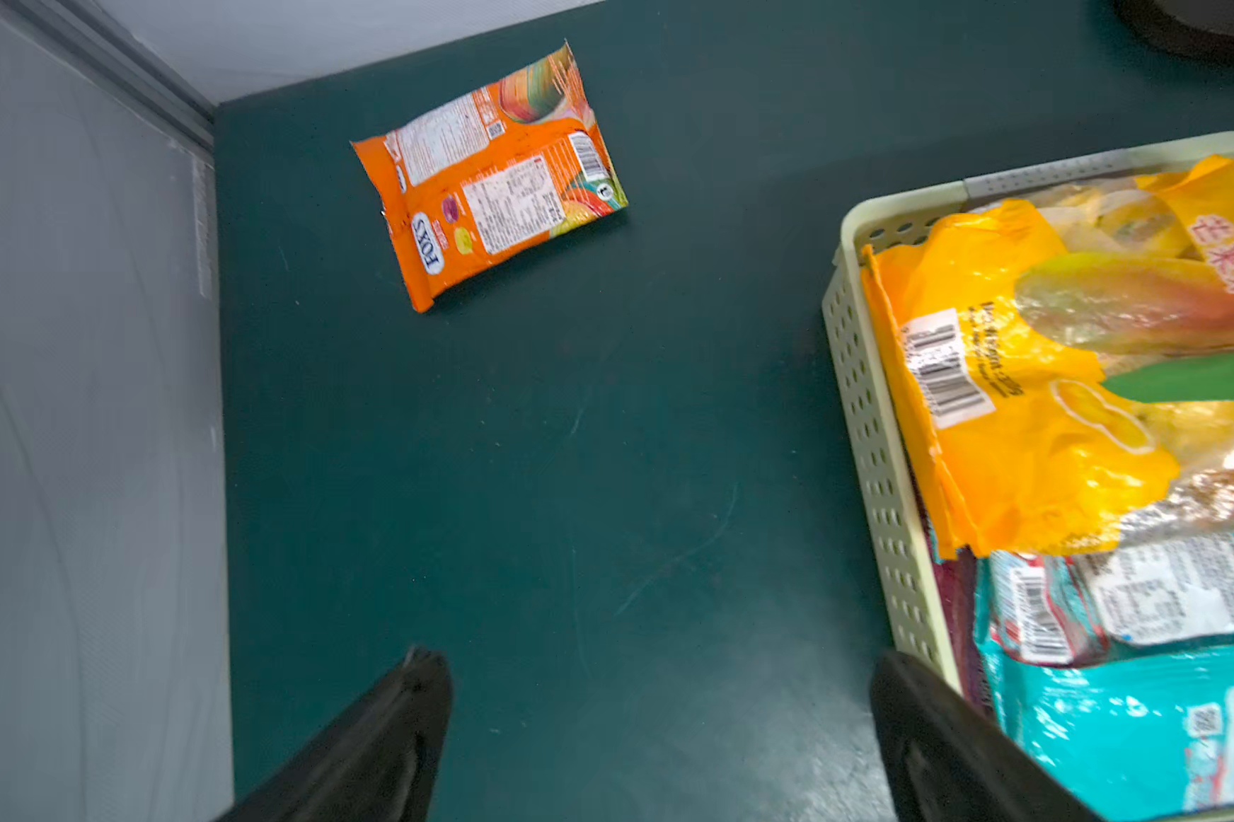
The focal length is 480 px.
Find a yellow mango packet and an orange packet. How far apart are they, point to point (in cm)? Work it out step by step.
Yellow mango packet: pixel (1114, 337), depth ≈ 17.9 cm
Orange packet: pixel (495, 172), depth ≈ 32.6 cm
Gap in the image plane ≈ 31.0 cm
Depth gap = 32.6 − 17.9 = 14.7 cm
Total distance = √(gap in the image plane² + depth gap²) = √(31.0² + 14.7²) = 34.3 cm
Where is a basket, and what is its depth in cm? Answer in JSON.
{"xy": [891, 219], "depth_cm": 24.1}
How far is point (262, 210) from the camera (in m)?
0.368
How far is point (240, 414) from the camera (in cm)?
33.9
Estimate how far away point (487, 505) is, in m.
0.310
